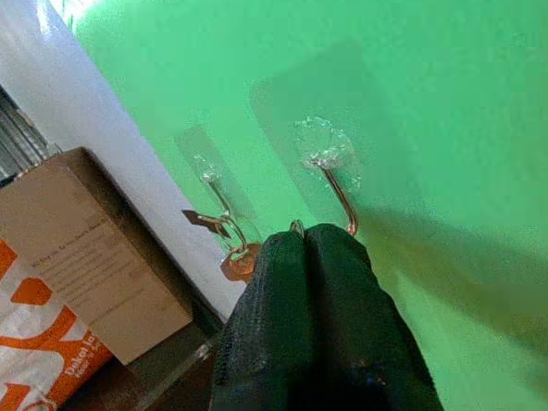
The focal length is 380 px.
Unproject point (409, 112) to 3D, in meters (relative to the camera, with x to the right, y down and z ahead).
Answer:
(0.028, -0.019, 0.077)

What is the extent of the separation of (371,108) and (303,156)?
0.034 meters

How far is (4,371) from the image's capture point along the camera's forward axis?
696 millimetres

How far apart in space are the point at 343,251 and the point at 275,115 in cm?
5.0

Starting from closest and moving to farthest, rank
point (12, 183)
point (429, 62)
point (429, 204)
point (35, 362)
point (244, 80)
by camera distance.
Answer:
1. point (429, 62)
2. point (429, 204)
3. point (244, 80)
4. point (12, 183)
5. point (35, 362)

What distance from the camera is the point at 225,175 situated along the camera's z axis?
0.592 feet

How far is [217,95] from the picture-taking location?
132 mm

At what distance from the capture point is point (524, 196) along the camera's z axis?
69mm

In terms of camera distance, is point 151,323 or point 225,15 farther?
point 151,323

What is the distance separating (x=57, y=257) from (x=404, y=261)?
0.701 meters

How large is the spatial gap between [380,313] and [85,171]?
71.5 cm

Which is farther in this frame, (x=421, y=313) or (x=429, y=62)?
(x=421, y=313)

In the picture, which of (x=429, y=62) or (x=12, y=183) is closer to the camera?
(x=429, y=62)

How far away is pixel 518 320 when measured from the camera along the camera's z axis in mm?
88

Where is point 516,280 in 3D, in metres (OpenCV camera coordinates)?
(0.053, 0.016, 0.082)

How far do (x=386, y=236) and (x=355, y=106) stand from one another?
0.040 meters

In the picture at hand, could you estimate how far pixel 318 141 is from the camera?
10.4 centimetres

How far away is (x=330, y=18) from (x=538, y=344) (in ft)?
0.289

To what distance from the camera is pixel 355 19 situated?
0.072m

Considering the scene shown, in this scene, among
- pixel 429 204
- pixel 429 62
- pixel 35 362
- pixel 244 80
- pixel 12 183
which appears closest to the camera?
pixel 429 62

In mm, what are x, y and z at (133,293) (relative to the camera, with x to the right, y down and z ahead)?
(-262, 165, 694)

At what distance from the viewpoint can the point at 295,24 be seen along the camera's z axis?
84 millimetres

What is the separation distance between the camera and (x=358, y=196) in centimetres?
10.6
